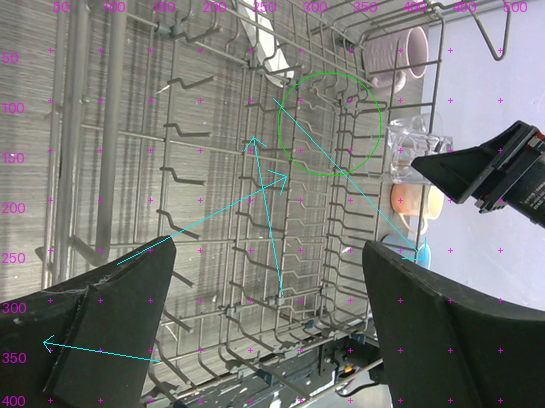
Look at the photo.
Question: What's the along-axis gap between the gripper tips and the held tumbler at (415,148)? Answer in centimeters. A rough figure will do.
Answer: 24 centimetres

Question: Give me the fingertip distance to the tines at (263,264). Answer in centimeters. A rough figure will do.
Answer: 35 centimetres

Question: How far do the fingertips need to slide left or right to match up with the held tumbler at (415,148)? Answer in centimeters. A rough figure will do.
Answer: 18 centimetres to the right

